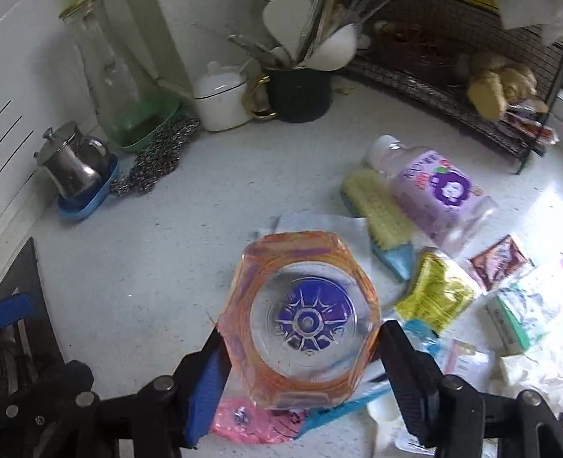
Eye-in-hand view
How far is the spot at pixel (98, 152) from where the picture was taken? Report lengths in mm. Leave out the unit.
Answer: 361
I need to know which is nearer the camera, the spot at pixel (512, 307) or the spot at pixel (315, 338).
Answer: spot at pixel (315, 338)
Roughly how far is the spot at pixel (512, 307) from the spot at pixel (98, 152) in the actual scene? Report lengths in mm. Leave out the unit.
Answer: 546
How much distance lies between the spot at pixel (323, 301) and the spot at pixel (315, 338), point to point? Report lengths in mm. Leave out the unit.
Answer: 13
The spot at pixel (323, 301) — depth? Report lengths in mm. Leave out the unit.
Answer: 95
